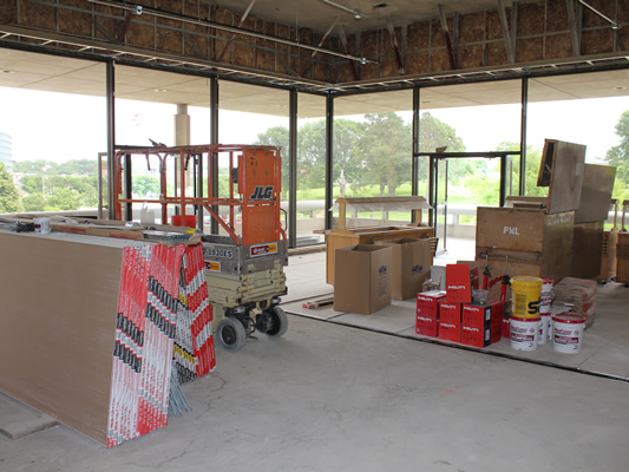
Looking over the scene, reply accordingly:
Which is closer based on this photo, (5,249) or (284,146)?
(5,249)

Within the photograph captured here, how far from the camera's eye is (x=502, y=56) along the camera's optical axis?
9933mm

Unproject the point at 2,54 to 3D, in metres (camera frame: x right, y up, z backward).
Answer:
(-4.40, 2.56, -7.53)

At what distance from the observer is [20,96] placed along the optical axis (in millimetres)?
7765

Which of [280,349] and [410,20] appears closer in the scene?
[280,349]

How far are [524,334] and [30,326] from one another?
441 centimetres

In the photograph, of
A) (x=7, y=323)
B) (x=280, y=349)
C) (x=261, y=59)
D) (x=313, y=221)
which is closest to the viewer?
(x=7, y=323)

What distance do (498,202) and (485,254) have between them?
4372 mm

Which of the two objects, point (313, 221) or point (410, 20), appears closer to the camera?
point (410, 20)

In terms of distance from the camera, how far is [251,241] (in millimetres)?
5481

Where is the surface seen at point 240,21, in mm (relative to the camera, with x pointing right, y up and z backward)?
(-1311, 3774, -9477)

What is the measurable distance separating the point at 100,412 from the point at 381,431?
184 cm

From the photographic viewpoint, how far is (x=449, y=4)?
31.5 feet

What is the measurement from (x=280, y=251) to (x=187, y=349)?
1.69 meters

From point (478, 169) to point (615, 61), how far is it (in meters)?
3.04

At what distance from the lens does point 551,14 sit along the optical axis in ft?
30.8

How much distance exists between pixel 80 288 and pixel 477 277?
419 cm

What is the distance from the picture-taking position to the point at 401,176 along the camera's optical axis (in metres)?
12.1

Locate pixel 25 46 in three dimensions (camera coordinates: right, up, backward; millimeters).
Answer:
(-4137, 2710, -7639)

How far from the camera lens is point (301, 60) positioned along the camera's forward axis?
37.7 feet

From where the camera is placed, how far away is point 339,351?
210 inches

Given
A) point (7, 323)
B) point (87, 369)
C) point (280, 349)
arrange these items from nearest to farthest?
point (87, 369)
point (7, 323)
point (280, 349)

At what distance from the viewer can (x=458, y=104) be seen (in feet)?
37.6
